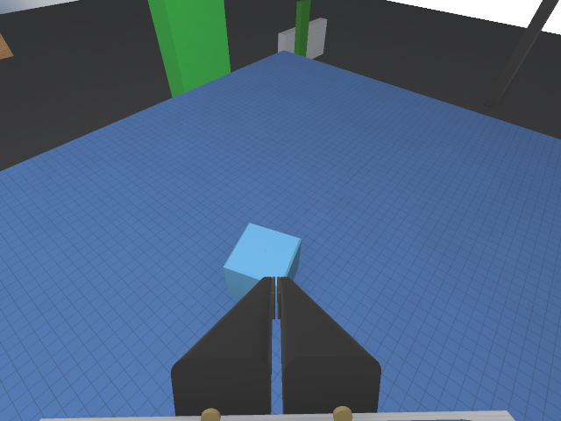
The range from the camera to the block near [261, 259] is 20.7 centimetres.
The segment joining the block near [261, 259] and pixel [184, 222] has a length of 11.3 centimetres.
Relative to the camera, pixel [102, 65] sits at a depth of 231.3 centimetres.
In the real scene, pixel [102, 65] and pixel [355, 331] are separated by 282.6 centimetres, point to point.
